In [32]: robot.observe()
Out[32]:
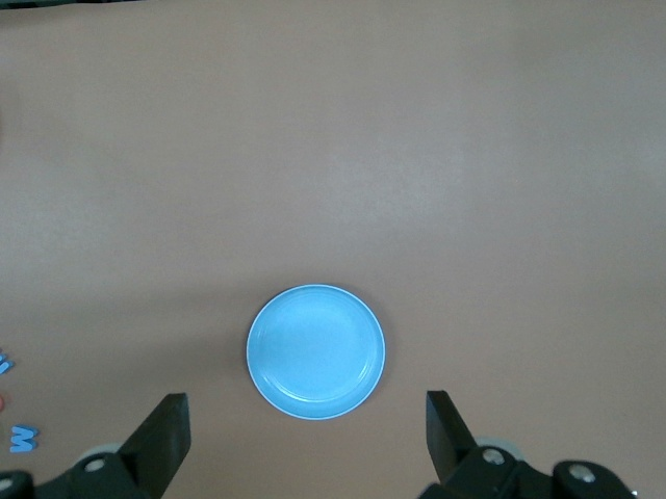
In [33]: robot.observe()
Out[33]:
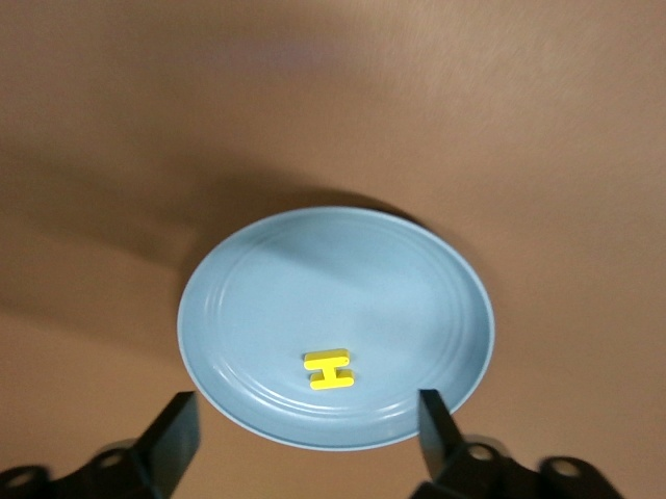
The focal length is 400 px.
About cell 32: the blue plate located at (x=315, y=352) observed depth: 0.592 metres.
